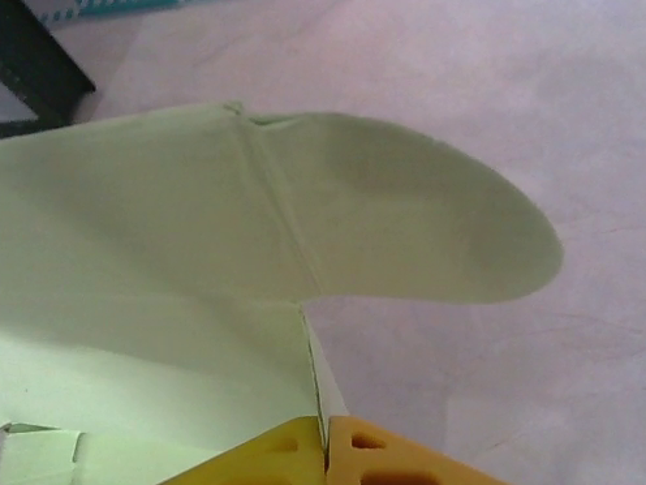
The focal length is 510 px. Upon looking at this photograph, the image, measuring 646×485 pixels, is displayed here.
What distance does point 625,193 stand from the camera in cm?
24.2

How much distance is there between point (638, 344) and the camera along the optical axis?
0.211 meters

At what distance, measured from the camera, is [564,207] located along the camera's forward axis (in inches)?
9.66

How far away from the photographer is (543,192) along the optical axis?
251 millimetres

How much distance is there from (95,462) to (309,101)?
221mm

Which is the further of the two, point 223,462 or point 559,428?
point 559,428

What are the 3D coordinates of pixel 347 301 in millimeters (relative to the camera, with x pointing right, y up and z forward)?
(12, -29, 247)

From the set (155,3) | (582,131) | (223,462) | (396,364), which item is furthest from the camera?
(155,3)

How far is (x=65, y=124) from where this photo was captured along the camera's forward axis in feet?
1.088

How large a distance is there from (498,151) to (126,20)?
293 millimetres

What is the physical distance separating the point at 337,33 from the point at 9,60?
0.639 ft

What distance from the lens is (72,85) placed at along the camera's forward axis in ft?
1.123

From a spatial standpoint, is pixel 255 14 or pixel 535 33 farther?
pixel 255 14

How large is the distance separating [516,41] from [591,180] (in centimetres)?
10.1

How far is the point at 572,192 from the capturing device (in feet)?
0.815

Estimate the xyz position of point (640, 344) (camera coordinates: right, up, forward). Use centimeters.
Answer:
(13.2, -4.3, 21.1)

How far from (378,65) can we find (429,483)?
280 millimetres

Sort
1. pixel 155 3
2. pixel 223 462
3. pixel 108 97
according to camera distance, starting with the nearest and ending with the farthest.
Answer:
pixel 223 462, pixel 108 97, pixel 155 3

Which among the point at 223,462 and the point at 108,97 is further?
the point at 108,97

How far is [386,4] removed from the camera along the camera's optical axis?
0.334m

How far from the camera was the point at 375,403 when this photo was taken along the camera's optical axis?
22.3 cm

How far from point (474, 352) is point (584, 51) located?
0.182 meters

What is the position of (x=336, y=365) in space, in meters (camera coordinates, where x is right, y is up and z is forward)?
(0.006, -0.057, 0.234)
